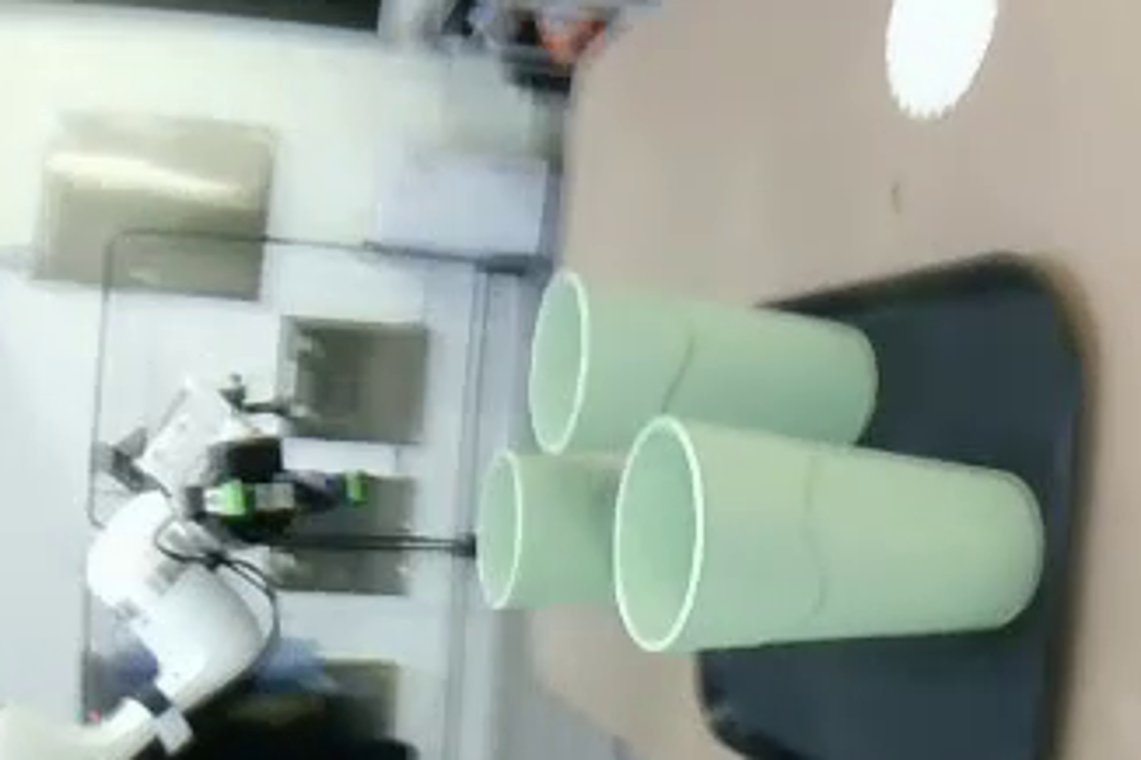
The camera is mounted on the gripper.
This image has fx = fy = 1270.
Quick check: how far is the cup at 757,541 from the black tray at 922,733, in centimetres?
Around 18.5 cm, point to point.
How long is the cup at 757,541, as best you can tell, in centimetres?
Roughly 17.4 cm.
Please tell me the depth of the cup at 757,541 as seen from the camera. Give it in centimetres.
I'd say 44.4 cm.
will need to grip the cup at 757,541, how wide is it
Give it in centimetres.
About 7.1 cm, judging by the image.
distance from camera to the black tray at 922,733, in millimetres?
Roughly 582 mm.
